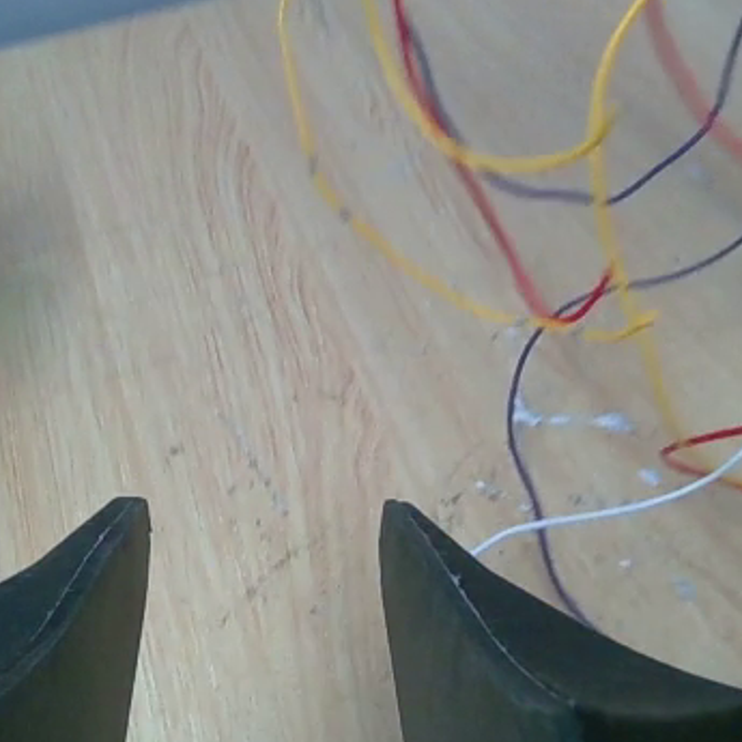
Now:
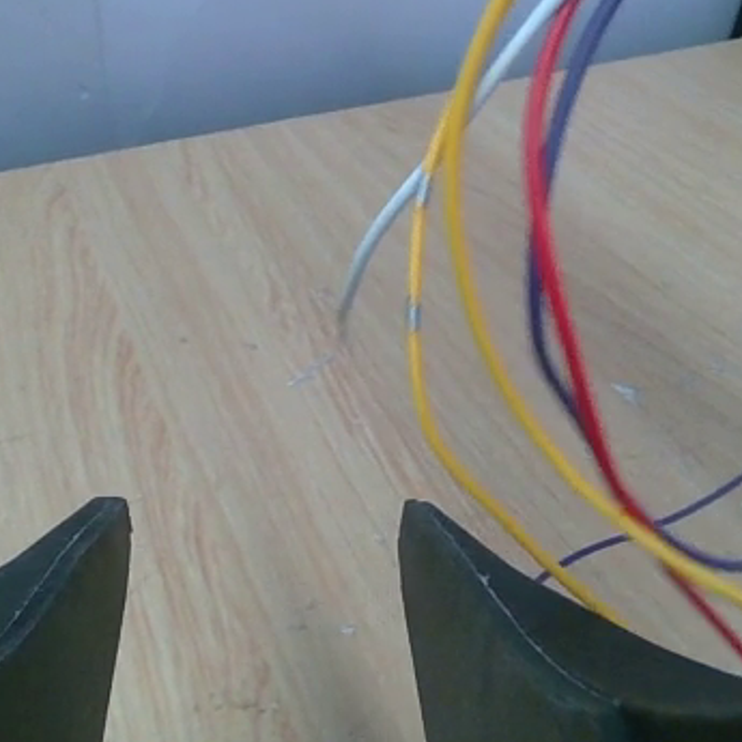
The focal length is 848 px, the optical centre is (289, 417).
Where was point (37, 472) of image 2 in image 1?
[171, 243]
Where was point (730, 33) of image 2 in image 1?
out of view
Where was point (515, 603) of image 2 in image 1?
on the gripper
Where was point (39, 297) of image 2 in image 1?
[171, 114]
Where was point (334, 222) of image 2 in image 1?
[432, 41]
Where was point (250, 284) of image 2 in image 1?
[353, 96]
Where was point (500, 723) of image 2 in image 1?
on the gripper
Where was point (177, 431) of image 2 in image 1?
[286, 211]
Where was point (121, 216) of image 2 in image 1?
[240, 45]
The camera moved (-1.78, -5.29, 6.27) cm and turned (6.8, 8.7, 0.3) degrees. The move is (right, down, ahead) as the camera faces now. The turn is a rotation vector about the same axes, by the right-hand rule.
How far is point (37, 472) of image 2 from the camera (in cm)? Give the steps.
In image 1: (171, 243)
Lens distortion: small
Corrected for the turn = (171, 243) rotated by (-6.8, -8.7, -0.3) degrees = (38, 343)
Shift in y = 343 - 472 = -129 px
Pixels from centre = 343 - 417 = -74 px
Depth = (focal length × move down - pixels from centre × move ahead) / shift = (848 × (-5.29) - (-74) × 6.27) / (-129) = (-4485.92 - (-463.98)) / (-129) = -4021.94 / (-129) = 31.2 cm
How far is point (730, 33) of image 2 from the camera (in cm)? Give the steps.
In image 1: out of view, so can't triangulate
Depth by eye ≈ 68.3 cm
